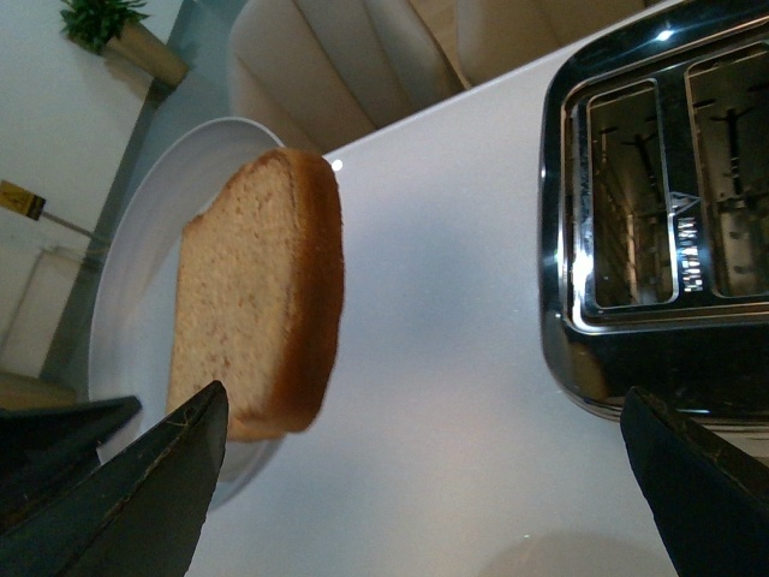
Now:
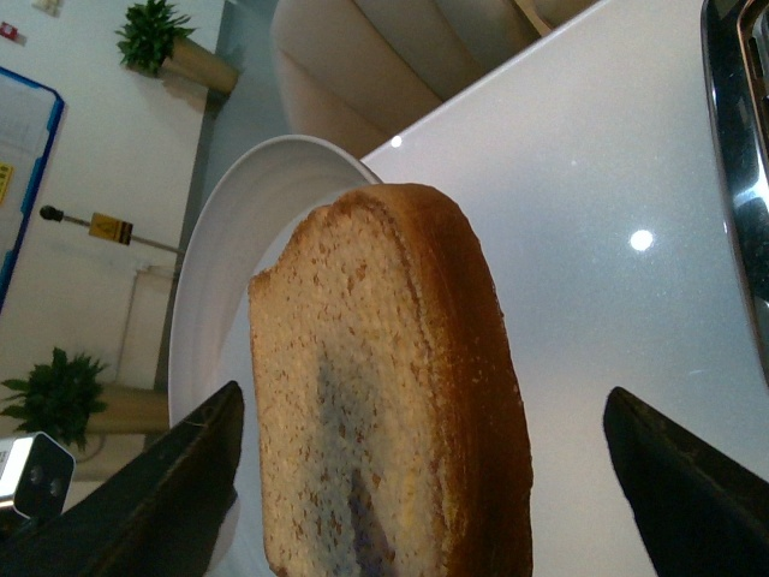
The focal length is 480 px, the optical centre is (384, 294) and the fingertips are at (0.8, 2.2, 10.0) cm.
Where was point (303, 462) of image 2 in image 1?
[209, 340]
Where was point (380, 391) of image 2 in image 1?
[267, 263]
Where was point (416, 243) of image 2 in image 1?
[300, 177]
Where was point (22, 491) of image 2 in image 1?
out of view
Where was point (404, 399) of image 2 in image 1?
[279, 261]
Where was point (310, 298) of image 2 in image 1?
[232, 224]
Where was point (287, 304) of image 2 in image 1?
[214, 233]
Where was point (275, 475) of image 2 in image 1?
[183, 364]
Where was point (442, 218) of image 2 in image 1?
[318, 169]
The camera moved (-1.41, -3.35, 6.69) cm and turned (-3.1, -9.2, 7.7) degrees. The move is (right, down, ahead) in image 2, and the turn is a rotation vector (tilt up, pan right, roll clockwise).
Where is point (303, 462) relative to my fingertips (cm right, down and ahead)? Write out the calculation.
In image 1: (209, 340)
Lens distortion: small
Corrected for the turn = (209, 340) rotated by (3.1, 9.2, -7.7) degrees = (298, 329)
Parallax in y = 329 - 462 = -133 px
Pixels from centre = 329 - 294 = 35 px
Depth = (focal length * move down - pixels from centre * move ahead) / parallax = (480 * (-3.35) - 35 * 6.69) / (-133) = (-1608 - 234.15) / (-133) = -1842.15 / (-133) = 13.9 cm
Right of the camera = (x - centre x) * depth / focal length = (303 - 384) * 13.9 / 480 = -2.3 cm
Down from the camera = (y - centre y) * depth / focal length = (462 - 294) * 13.9 / 480 = 4.9 cm
Offset = (right, down, depth) - fingertips = (-2.3, 4.9, 13.9) - (0.8, 2.2, 10.0) = (-3.1, 2.7, 3.9) cm
Between the fingers? no
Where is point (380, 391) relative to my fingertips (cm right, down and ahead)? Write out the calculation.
In image 1: (267, 263)
Lens distortion: small
Corrected for the turn = (267, 263) rotated by (3.1, 9.2, -7.7) degrees = (341, 249)
Parallax in y = 249 - 391 = -142 px
Pixels from centre = 249 - 294 = -45 px
Depth = (focal length * move down - pixels from centre * move ahead) / parallax = (480 * (-3.35) - (-45) * 6.69) / (-142) = (-1608 - (-301.05)) / (-142) = -1306.95 / (-142) = 9.2 cm
Right of the camera = (x - centre x) * depth / focal length = (380 - 384) * 9.2 / 480 = -0.1 cm
Down from the camera = (y - centre y) * depth / focal length = (391 - 294) * 9.2 / 480 = 1.9 cm
Offset = (right, down, depth) - fingertips = (-0.1, 1.9, 9.2) - (0.8, 2.2, 10.0) = (-0.9, -0.3, -0.8) cm
Between the fingers? yes
